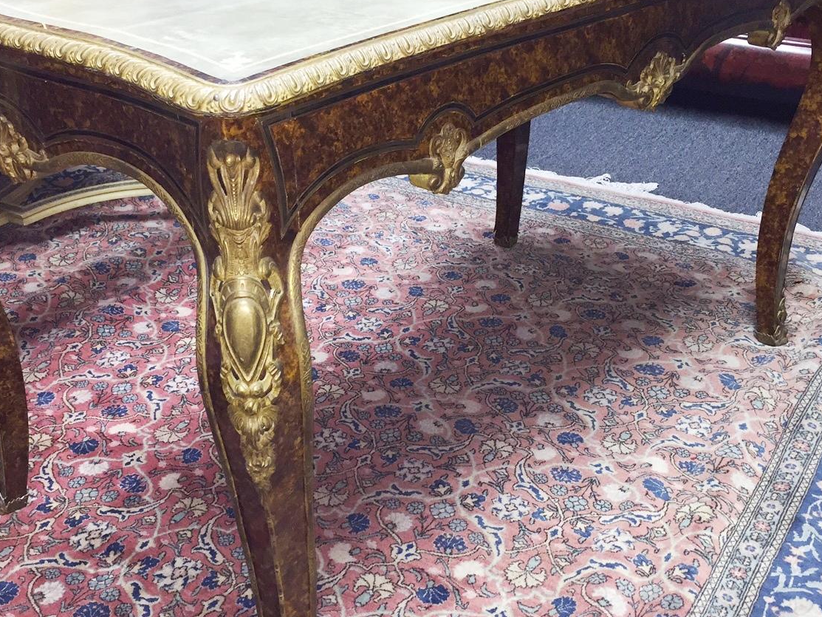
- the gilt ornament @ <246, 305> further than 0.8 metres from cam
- yes
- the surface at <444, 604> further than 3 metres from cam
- no
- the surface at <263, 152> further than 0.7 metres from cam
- yes
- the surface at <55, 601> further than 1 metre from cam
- yes
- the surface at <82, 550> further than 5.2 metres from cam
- no
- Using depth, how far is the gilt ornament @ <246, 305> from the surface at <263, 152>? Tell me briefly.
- It's about 0.16 metres.
